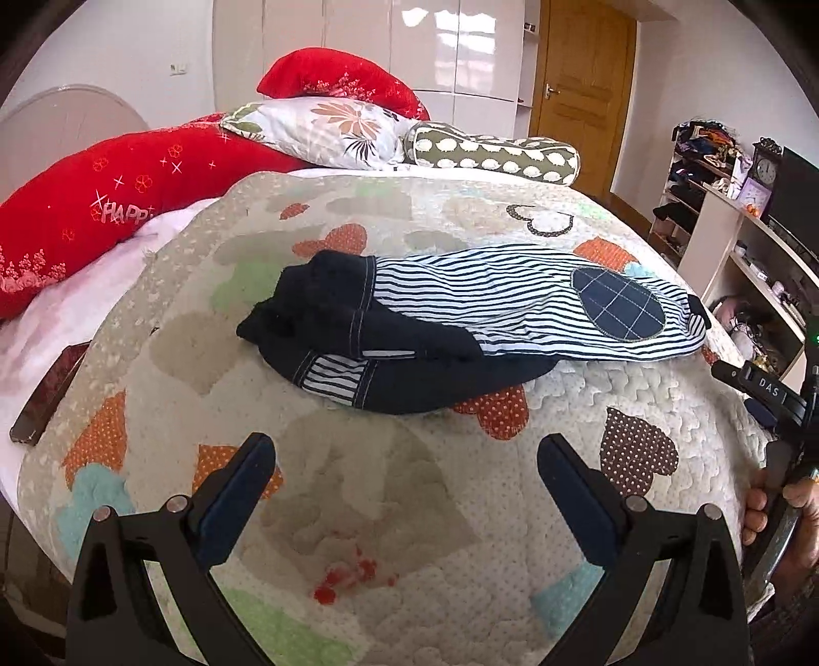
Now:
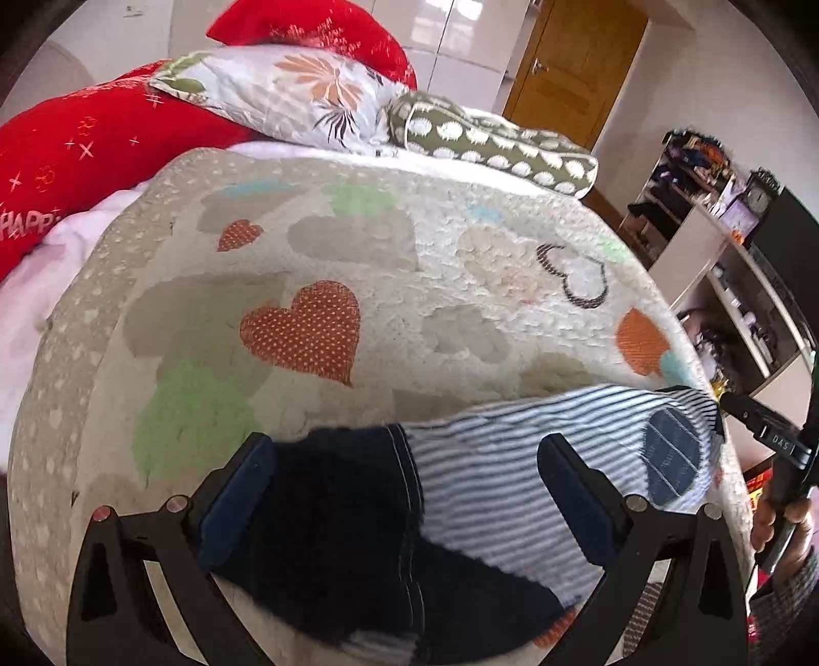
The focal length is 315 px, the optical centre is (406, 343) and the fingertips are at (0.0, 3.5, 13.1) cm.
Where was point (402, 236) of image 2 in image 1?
[402, 205]
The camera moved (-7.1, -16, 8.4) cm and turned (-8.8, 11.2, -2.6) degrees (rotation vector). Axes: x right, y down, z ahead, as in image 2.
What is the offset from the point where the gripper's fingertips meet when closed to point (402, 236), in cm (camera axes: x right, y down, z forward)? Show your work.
Match in image 1: (402, 205)
Lens distortion: too large to triangulate
Depth by eye ≈ 29.8 cm
Right of the camera ≈ -0.4 cm
Down from the camera ≈ -10.6 cm
From the fingertips = (right, down, depth) - fingertips = (-0.4, -10.6, 29.8) - (0.0, 3.5, 13.1) = (-0.4, -14.1, 16.7) cm
Between the fingers? no
